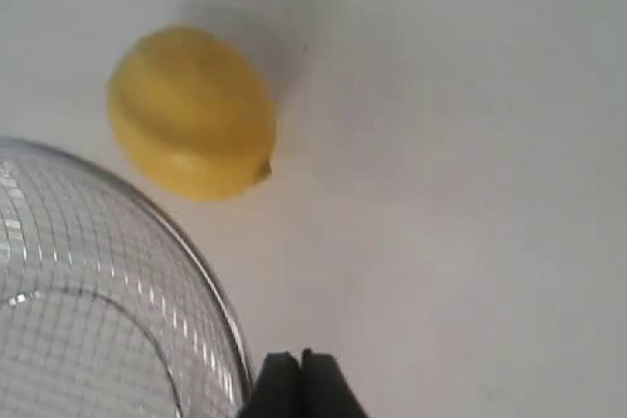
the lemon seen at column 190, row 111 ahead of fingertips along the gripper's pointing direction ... 10.7 centimetres
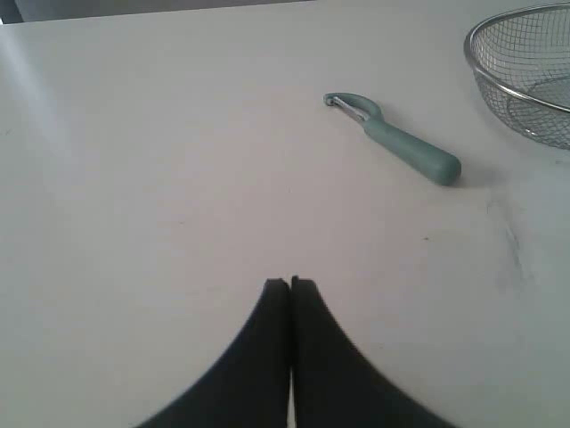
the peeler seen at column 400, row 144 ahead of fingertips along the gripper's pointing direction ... 25.8 centimetres
